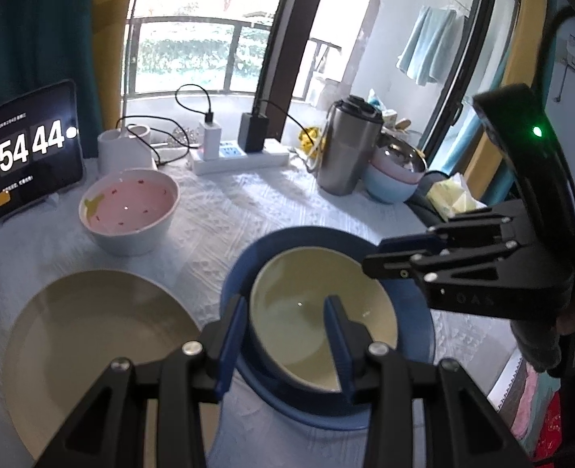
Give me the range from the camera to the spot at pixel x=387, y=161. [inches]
15.0 inches

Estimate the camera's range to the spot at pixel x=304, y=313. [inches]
8.6 inches

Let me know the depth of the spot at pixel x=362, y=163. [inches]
15.4 inches

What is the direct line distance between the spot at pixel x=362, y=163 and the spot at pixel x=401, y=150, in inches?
4.6 inches

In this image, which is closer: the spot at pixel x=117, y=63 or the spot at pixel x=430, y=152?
the spot at pixel x=117, y=63

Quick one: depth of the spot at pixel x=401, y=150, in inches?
17.0 inches

